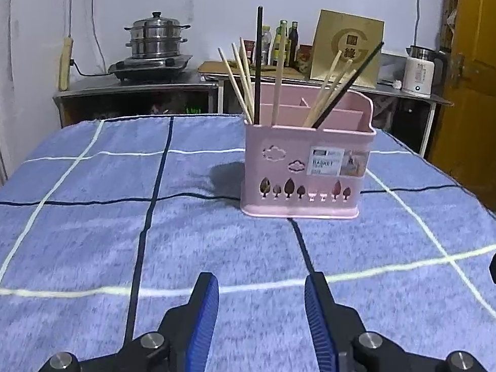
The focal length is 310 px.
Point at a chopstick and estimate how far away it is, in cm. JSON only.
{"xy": [339, 93], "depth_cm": 28.8}
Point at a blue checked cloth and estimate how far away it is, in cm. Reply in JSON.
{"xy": [116, 208], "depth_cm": 34.7}
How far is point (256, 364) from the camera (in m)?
0.201
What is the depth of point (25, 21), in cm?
75.3
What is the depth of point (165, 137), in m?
0.553
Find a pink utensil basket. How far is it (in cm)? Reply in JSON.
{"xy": [299, 171], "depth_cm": 34.5}
